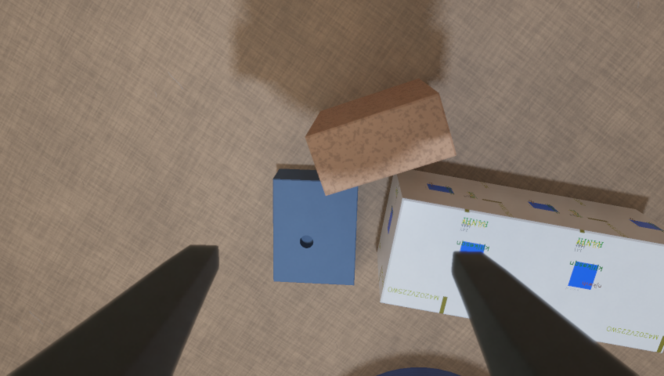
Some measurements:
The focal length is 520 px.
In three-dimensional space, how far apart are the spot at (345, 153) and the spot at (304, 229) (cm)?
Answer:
8.6
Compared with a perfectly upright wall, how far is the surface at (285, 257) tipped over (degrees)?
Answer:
90
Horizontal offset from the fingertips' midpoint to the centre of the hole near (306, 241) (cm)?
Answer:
6.3
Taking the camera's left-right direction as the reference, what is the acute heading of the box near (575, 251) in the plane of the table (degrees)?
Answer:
10
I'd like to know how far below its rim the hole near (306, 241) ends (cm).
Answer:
0.7
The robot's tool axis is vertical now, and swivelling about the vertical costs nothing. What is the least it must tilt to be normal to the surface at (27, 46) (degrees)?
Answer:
0
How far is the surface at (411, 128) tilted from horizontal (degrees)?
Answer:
0
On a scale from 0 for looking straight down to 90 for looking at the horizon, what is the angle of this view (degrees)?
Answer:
16
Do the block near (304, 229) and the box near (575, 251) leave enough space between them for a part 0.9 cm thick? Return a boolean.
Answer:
True
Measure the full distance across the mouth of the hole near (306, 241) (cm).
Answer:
0.8
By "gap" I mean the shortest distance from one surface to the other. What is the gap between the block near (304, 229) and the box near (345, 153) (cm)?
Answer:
0.9
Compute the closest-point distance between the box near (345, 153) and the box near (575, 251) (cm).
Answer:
1.7
